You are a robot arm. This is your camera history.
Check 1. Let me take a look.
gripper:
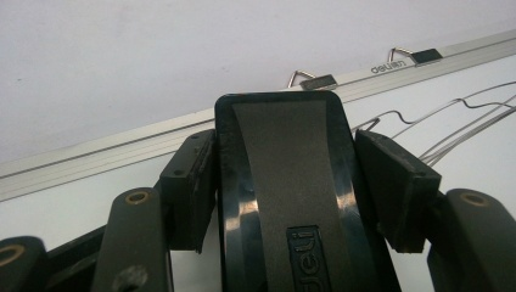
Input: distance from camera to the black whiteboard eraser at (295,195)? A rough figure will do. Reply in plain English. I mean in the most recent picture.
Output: Approximately 80 mm.
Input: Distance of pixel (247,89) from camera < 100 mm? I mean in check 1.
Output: No
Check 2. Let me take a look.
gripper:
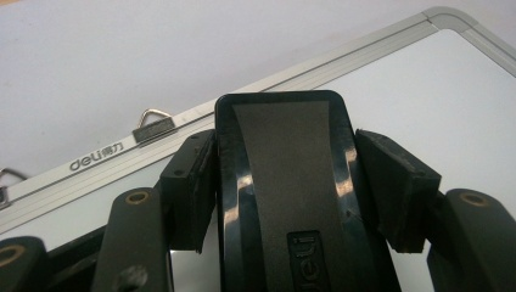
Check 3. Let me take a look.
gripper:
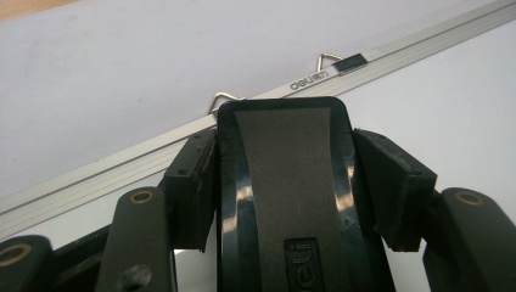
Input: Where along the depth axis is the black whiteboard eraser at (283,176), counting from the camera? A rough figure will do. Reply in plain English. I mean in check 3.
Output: Estimated at 83 mm.
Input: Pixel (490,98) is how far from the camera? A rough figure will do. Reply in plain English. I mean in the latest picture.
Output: Estimated at 143 mm.
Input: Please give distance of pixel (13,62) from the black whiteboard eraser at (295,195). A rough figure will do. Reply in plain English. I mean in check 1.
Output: About 187 mm apart.
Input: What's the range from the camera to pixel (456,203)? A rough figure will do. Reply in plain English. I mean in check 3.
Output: 62 mm.
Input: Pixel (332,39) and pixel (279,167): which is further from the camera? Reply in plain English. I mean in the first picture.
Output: Pixel (332,39) is the farther one.
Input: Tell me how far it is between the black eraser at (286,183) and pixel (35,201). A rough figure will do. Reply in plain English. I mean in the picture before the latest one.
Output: Somewhere around 98 mm.
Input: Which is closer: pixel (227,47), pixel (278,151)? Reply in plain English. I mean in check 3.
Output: Pixel (278,151).
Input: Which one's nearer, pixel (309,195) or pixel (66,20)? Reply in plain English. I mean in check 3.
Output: Pixel (309,195).
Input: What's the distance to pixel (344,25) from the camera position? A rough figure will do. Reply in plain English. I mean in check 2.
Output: Somewhere near 175 mm.
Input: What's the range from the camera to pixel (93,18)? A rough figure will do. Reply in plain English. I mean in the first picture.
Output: Depth: 178 mm.
